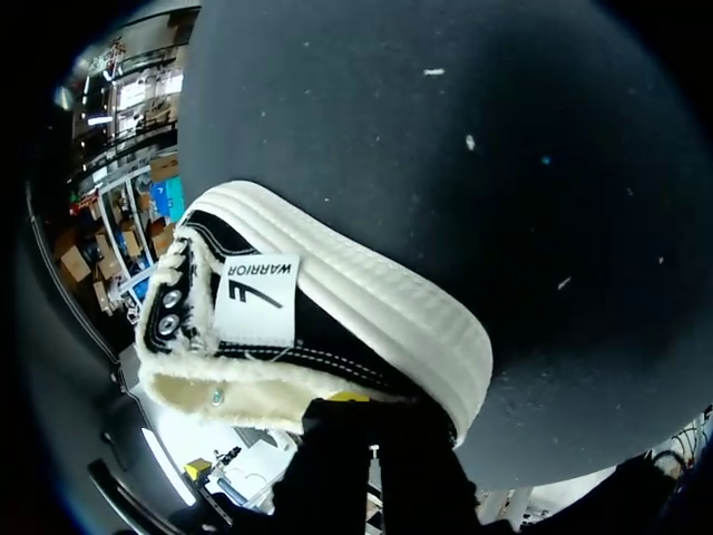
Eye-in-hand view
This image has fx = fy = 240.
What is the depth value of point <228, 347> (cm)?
7.1
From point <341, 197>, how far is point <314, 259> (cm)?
3.0
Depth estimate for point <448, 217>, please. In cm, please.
7.3
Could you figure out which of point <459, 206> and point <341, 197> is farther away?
point <341, 197>
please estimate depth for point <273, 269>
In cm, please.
8.5
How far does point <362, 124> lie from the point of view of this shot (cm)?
7.4
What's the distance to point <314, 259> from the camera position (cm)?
9.2
